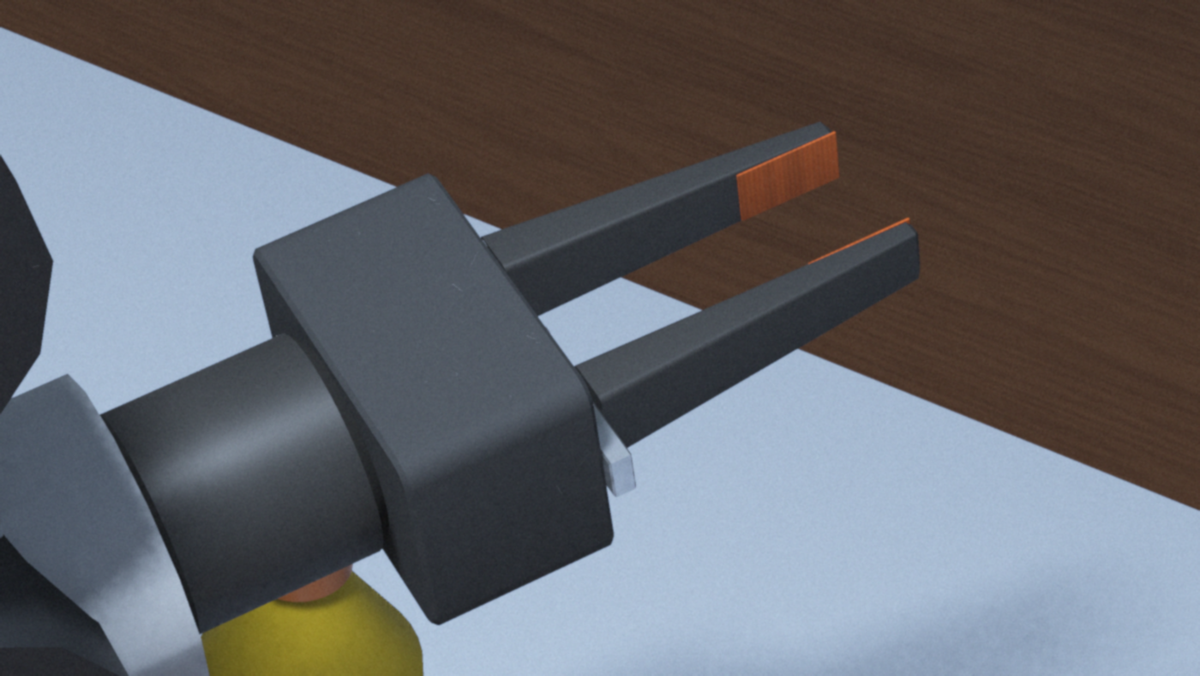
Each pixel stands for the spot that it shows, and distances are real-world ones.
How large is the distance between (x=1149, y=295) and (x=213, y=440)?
60.82 inches

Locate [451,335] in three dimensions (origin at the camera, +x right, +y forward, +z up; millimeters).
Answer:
(-35, 879, 1)

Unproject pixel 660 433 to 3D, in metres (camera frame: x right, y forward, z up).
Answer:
(0.022, 1.362, -0.034)

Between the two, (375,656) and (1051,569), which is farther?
(1051,569)

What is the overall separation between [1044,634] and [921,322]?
3.438 ft

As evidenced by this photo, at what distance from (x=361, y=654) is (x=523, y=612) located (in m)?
0.218

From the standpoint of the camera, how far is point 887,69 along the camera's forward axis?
2518mm

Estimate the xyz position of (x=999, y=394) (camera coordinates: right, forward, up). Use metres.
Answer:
(0.242, 2.282, -0.034)

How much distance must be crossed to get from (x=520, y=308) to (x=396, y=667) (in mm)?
237

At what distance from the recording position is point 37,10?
2560 mm

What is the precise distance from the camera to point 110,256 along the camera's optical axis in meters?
1.433

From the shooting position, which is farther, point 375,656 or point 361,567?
point 361,567

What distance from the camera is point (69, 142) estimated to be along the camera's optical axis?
1.483 metres

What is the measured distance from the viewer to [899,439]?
136.0 cm

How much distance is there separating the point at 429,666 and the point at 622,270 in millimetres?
367

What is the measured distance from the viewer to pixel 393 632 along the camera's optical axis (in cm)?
109.6

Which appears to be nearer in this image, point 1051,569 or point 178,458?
point 178,458

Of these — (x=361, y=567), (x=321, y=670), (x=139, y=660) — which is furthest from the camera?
(x=361, y=567)

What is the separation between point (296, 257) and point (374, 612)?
21.2 centimetres

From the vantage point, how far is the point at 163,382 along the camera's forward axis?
54.35 inches

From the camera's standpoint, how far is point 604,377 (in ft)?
2.920

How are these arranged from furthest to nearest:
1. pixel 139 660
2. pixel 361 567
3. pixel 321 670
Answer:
pixel 361 567 → pixel 321 670 → pixel 139 660

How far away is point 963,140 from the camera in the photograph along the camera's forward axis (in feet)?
8.079
